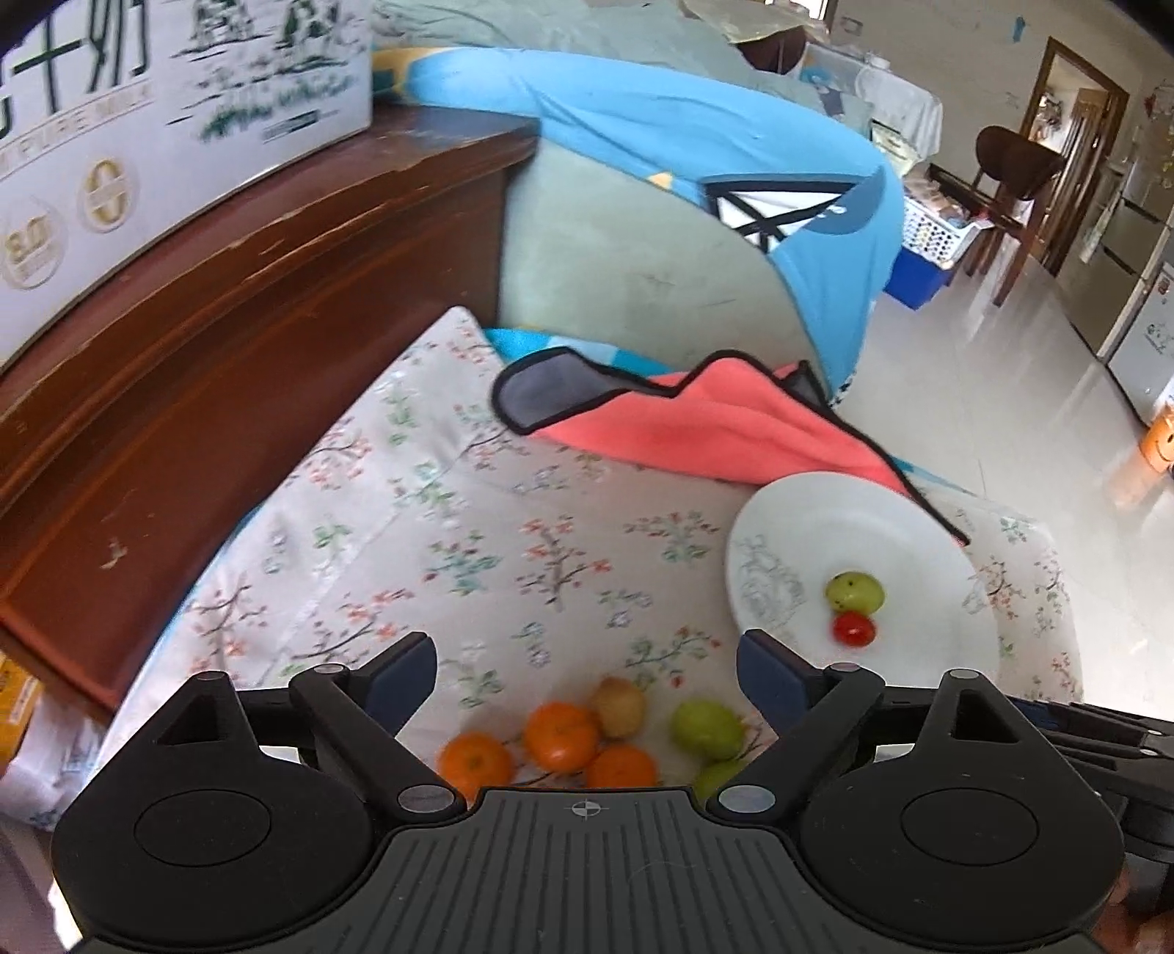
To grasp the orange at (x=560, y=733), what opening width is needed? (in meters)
0.032
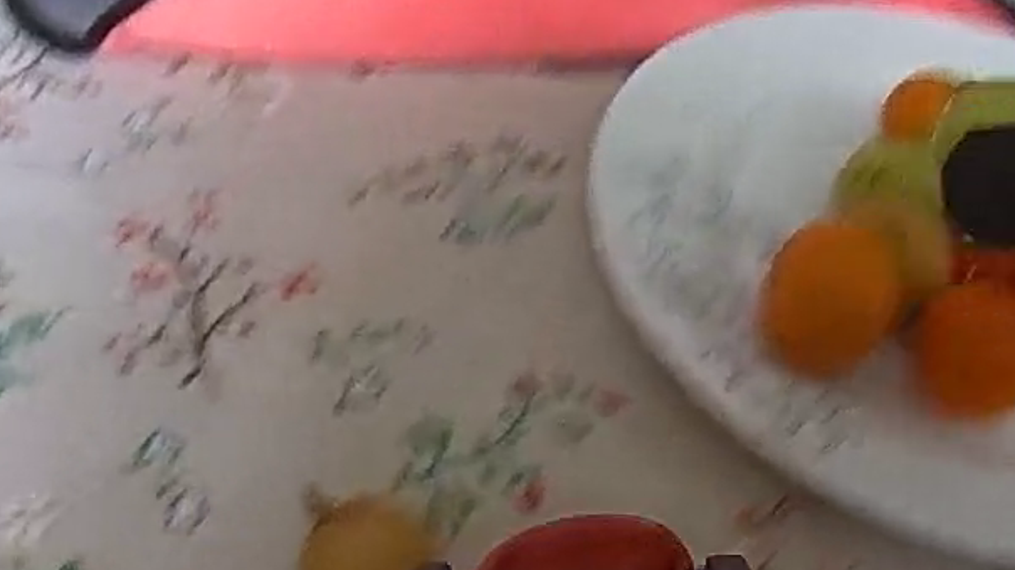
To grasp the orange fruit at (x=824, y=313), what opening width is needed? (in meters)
0.031
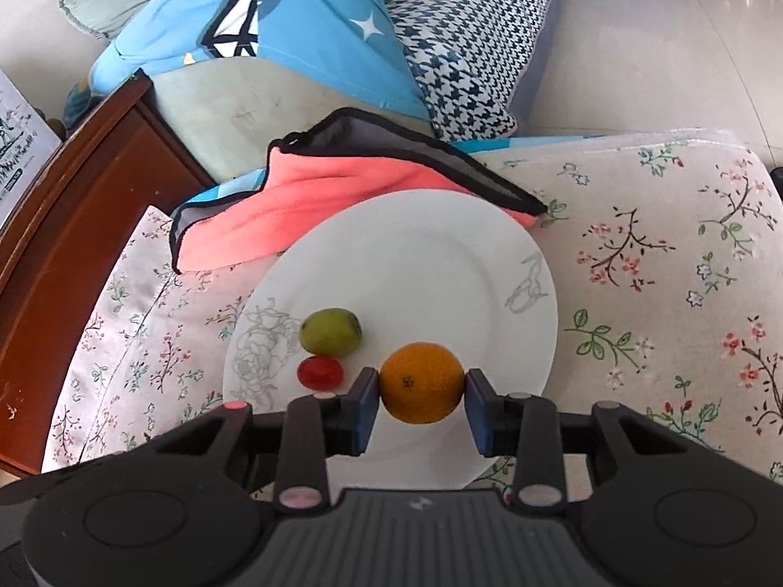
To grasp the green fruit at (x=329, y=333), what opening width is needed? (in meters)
0.034
